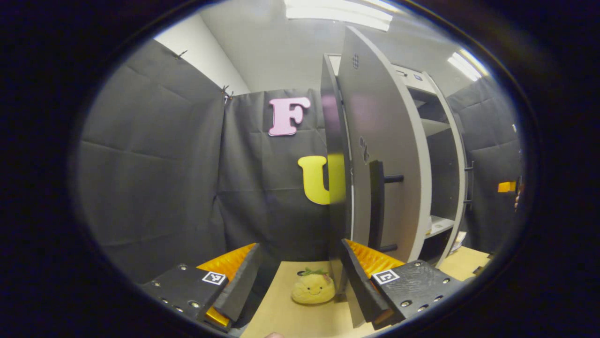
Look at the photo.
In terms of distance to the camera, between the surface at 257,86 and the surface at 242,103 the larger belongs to the surface at 257,86.
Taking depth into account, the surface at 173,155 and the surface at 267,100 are seventy-eight centimetres apart.
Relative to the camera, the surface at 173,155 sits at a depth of fifty-three centimetres.
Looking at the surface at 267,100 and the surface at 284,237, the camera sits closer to the surface at 284,237.
